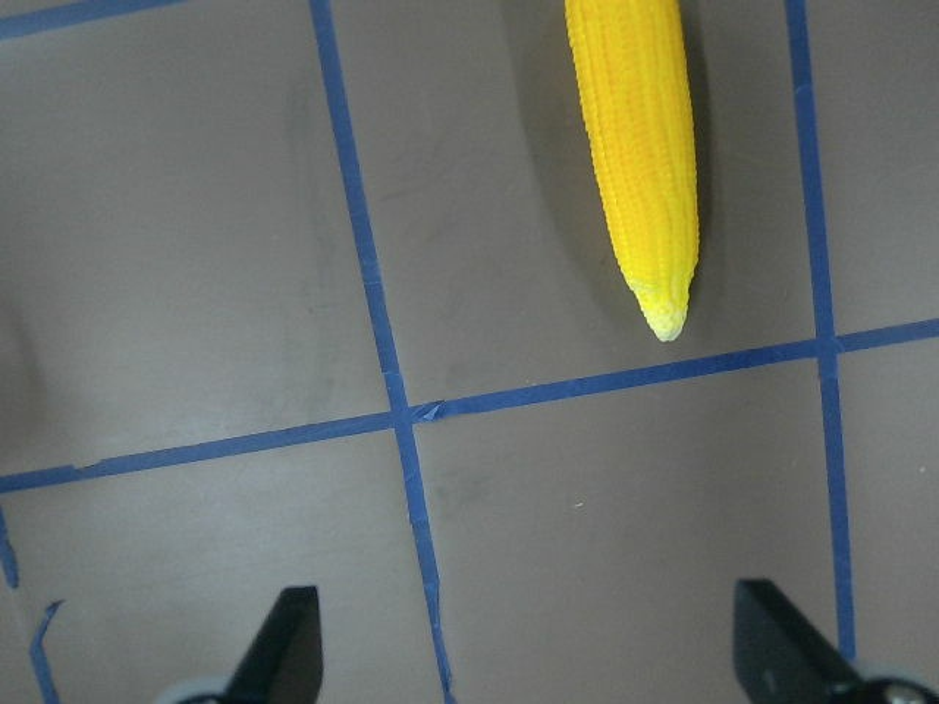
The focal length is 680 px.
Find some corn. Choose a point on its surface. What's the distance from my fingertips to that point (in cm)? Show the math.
Where the fingertips would meet: pixel (523, 599), depth: about 16.0 cm
Corn: pixel (627, 47), depth: about 30.6 cm
Ahead = object depth - fingertip depth = 30.6 - 16.0 = 14.6 cm
Right of the fingertips: about 5.8 cm
Down from the fingertips: about -19.6 cm
Straight-line distance = sqrt(ahead^2 + right^2 + down^2) = sqrt(14.6^2 + 5.8^2 + (-19.6)^2) = 25.1 cm
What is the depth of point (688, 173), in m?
0.322
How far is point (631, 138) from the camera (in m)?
0.316
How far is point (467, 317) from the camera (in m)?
0.375
